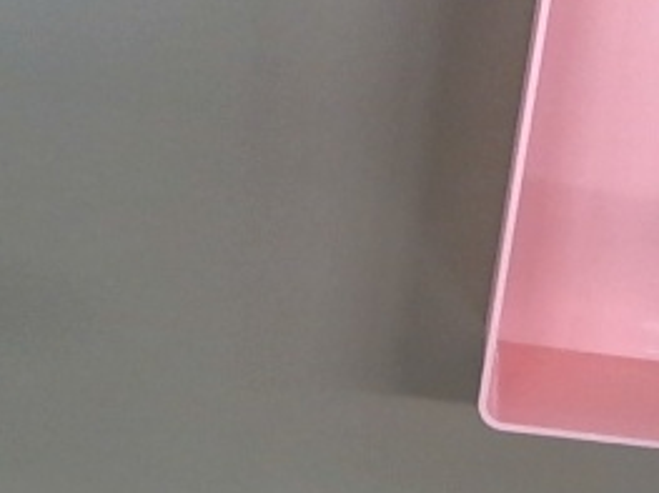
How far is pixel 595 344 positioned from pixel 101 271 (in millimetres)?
307

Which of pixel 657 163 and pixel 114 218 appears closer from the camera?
pixel 657 163

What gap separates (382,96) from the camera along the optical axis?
0.563 meters

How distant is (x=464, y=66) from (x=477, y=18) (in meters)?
0.028

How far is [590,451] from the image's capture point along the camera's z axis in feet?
2.018

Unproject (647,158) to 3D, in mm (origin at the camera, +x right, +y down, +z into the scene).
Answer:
(189, -52, 558)

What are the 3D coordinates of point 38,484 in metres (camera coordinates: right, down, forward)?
(-0.186, 0.153, 0.657)

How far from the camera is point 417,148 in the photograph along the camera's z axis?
0.570 meters

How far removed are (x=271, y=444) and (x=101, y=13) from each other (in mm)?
285

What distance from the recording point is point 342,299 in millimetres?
602

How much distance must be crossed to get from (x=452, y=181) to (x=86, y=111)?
220 millimetres

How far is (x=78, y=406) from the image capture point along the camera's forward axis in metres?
0.639

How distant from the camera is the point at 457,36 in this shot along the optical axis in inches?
21.62

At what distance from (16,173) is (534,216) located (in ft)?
1.022

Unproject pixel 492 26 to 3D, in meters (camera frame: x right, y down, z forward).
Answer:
(0.094, -0.127, 0.545)

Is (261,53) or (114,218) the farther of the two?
(114,218)

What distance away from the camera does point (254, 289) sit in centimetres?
60.5

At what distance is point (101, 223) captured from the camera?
60.2 cm

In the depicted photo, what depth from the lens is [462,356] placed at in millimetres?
605

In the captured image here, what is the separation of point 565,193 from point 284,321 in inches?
7.43
